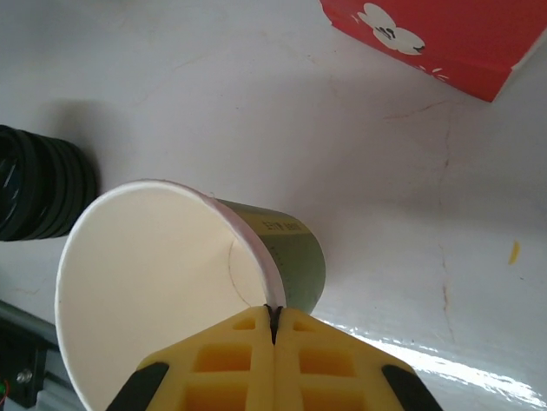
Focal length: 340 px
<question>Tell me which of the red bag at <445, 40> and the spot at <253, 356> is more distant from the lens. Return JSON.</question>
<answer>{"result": "red bag at <445, 40>"}</answer>
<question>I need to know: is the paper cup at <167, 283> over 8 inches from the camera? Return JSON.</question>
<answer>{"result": false}</answer>
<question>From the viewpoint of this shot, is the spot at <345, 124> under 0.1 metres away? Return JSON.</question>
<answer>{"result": false}</answer>
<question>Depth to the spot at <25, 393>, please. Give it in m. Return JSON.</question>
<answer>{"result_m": 0.335}</answer>
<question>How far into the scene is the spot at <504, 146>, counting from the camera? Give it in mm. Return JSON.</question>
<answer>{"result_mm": 184}</answer>
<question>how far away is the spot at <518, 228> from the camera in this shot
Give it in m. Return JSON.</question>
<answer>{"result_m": 0.181}</answer>
